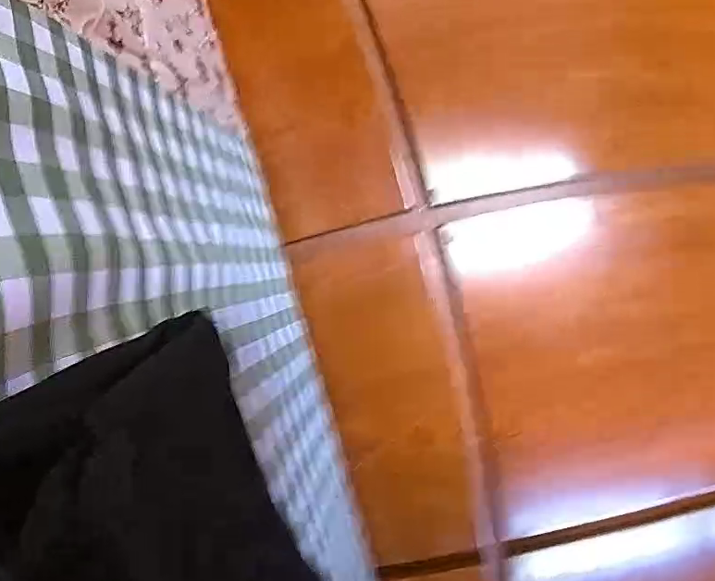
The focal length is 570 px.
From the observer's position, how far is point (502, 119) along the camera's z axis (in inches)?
22.27

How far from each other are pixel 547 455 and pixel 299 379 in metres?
0.289

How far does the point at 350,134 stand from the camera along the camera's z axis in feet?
1.908

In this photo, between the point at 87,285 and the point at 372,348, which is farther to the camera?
the point at 372,348

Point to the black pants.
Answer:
[164,536]

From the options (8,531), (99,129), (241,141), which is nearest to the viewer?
(8,531)

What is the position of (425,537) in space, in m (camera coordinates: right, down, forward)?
(0.078, 0.270, 0.585)

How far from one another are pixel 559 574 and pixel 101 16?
68.0 cm

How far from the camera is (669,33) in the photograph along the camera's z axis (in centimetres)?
53.8

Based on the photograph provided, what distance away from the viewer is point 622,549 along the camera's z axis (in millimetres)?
565

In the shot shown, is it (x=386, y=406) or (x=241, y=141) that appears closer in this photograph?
(x=241, y=141)

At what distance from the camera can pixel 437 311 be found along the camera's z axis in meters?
0.578

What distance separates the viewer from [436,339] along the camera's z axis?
57.8cm

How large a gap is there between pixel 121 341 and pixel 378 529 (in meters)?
0.470

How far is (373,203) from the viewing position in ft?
1.908

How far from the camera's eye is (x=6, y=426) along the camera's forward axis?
121 mm

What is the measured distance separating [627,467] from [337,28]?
0.571 metres

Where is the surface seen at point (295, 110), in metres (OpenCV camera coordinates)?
(-0.062, -0.194, 0.583)
